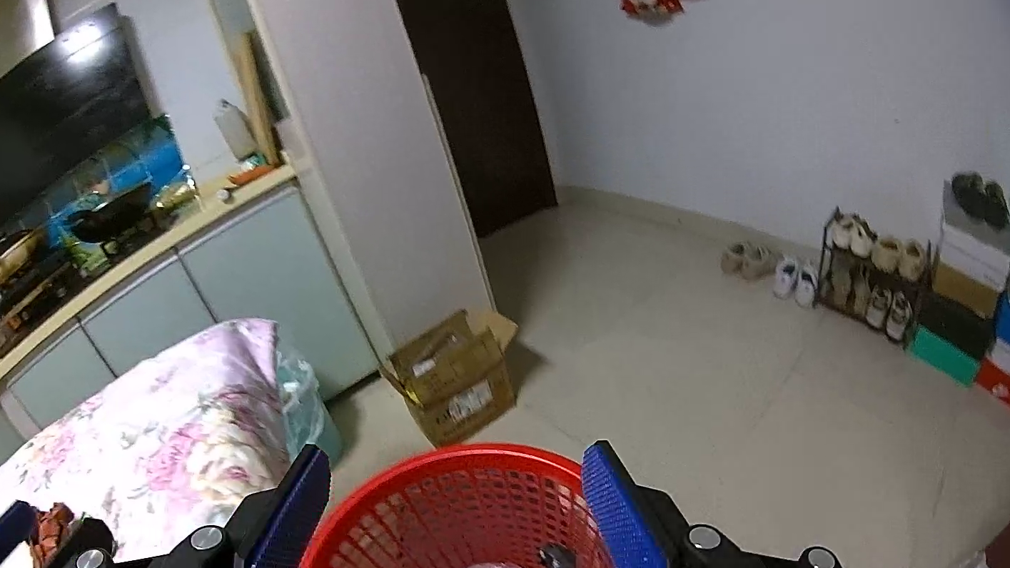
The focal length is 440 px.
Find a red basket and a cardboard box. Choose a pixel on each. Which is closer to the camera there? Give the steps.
Red basket: pixel (442, 512), depth ≈ 29.7 cm
Cardboard box: pixel (450, 373), depth ≈ 107.2 cm
Depths: 29.7 < 107.2
Closer: red basket
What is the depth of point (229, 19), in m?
0.964
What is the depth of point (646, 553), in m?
0.075
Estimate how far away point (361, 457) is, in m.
1.226
